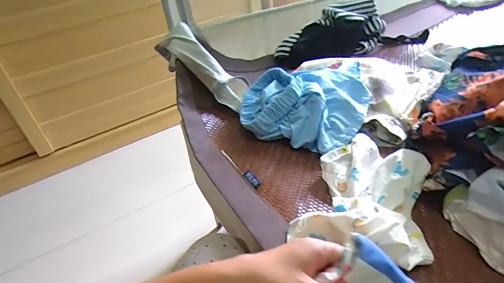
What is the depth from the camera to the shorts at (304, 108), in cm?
65.0
